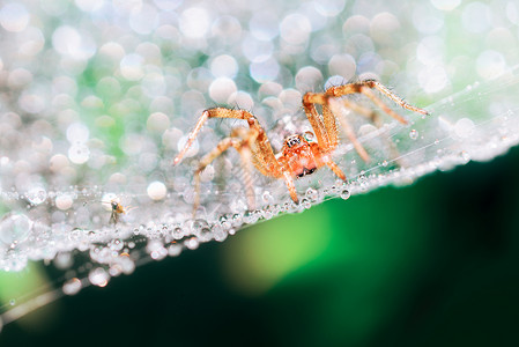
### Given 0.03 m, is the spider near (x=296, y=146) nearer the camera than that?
Nope.

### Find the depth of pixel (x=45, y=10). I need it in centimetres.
5.8 cm.

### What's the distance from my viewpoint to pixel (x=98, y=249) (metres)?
0.031 m.

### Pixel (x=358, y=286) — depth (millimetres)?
36 mm.

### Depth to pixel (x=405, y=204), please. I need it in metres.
0.037 m.

